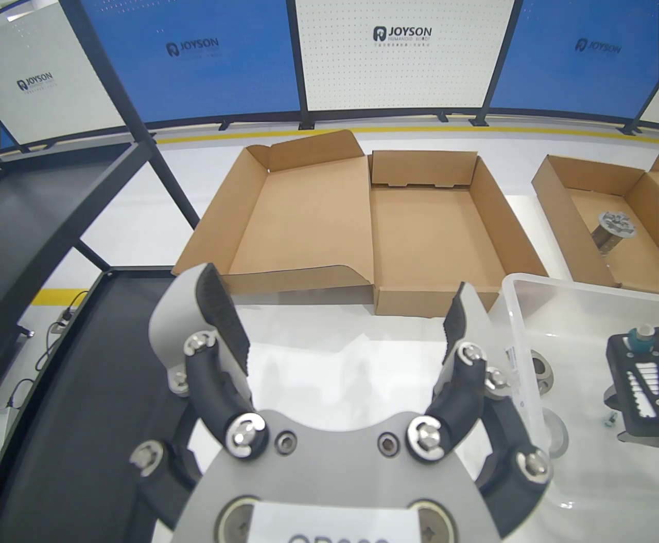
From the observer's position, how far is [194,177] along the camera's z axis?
1.449 metres

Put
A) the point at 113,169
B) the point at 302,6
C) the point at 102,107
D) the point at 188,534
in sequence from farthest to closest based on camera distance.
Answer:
1. the point at 102,107
2. the point at 302,6
3. the point at 113,169
4. the point at 188,534

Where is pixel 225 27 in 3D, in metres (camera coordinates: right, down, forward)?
(-0.589, -1.424, 1.326)

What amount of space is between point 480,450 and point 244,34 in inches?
80.44

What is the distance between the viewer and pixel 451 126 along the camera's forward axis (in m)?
1.782

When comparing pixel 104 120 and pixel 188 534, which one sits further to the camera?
pixel 104 120

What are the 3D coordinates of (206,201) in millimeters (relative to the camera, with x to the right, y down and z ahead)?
(-644, -381, 1305)

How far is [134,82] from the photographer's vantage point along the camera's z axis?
150.8cm

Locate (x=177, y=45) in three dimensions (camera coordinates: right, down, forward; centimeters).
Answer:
(-90.3, -137.4, 137.4)

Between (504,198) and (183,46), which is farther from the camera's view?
(183,46)

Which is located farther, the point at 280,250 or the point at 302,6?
the point at 302,6

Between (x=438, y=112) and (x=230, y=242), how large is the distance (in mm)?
2057

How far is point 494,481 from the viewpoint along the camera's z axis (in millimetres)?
64

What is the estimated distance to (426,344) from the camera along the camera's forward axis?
1.012ft

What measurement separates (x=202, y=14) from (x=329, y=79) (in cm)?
81.6

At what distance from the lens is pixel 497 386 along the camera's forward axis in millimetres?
77

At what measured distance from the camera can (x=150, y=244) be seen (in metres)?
1.166

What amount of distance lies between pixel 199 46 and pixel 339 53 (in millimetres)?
854

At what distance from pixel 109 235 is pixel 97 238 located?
0.216 ft

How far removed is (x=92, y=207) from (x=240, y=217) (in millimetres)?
197

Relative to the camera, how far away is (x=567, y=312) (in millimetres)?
274

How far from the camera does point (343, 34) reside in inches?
55.06

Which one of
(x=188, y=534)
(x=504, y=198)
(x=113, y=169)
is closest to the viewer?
(x=188, y=534)
